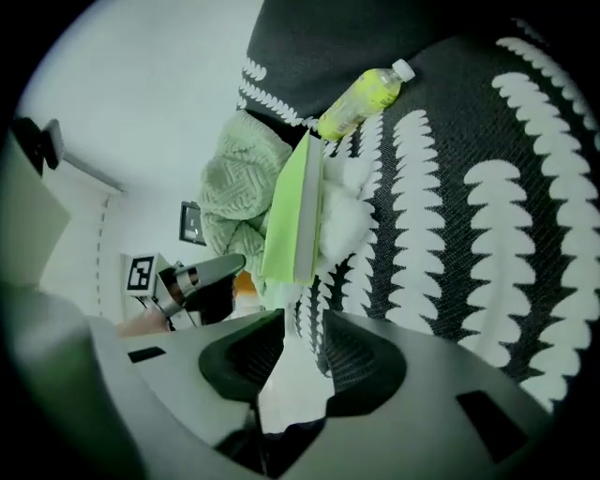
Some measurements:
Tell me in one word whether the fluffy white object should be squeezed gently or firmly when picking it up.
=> Gently
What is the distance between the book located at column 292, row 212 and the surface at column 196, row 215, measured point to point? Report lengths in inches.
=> 50
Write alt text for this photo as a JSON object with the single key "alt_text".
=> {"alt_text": "Wrist-camera view of a gripper near a green book, a knitted cloth, a fluffy white object and a bottle on black fabric with a white leaf-like pattern."}
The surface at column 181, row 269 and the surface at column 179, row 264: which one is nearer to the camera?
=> surface at column 181, row 269
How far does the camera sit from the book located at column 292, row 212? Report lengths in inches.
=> 7
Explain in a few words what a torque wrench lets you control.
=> How tightly a fastener is turned.
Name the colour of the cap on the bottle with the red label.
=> The cap is white, but the label is yellow-green, not red.
